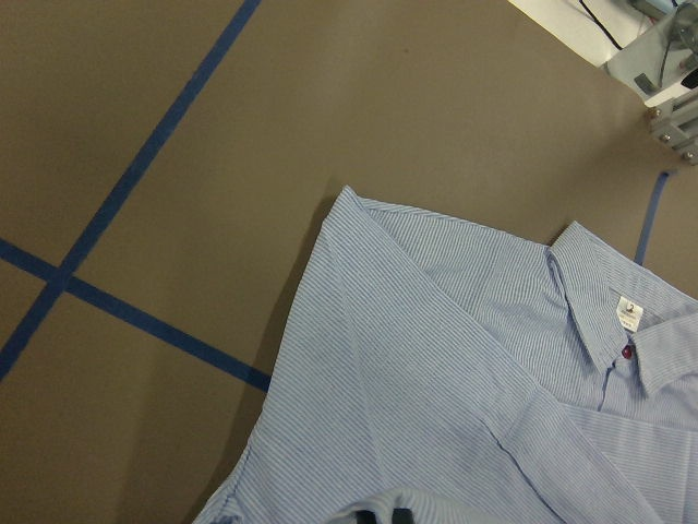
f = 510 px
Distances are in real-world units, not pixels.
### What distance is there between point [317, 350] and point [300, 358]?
Approximately 1.3 centimetres.

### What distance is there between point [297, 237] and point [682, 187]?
Approximately 40.3 centimetres.

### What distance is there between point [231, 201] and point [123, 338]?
Approximately 11.1 centimetres.

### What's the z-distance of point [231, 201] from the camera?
Approximately 34.5 centimetres.

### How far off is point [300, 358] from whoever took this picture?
Approximately 33.8 centimetres.

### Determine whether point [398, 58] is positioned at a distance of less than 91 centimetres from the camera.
Yes.

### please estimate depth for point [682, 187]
Approximately 50.6 centimetres.

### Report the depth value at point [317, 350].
Approximately 34.3 centimetres.

